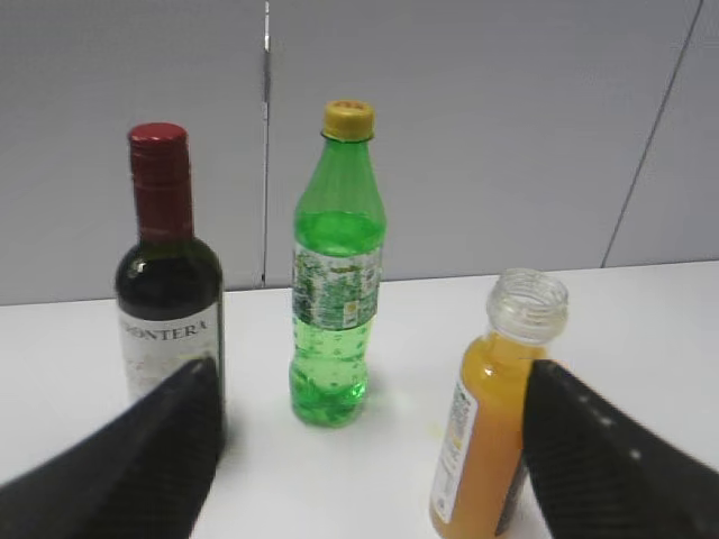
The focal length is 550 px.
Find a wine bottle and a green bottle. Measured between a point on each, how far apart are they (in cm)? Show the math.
Wine bottle: at (170, 282), depth ≈ 32.4 cm
Green bottle: at (338, 271), depth ≈ 36.0 cm
Gap in the image plane ≈ 9.7 cm
Depth gap = 36.0 − 32.4 = 3.6 cm
Straight-line distance = √(gap in the image plane² + depth gap²) = √(9.7² + 3.6²) = 10.3 cm
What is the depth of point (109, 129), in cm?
49.6
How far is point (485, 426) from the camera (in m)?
0.30
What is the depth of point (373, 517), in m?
0.37
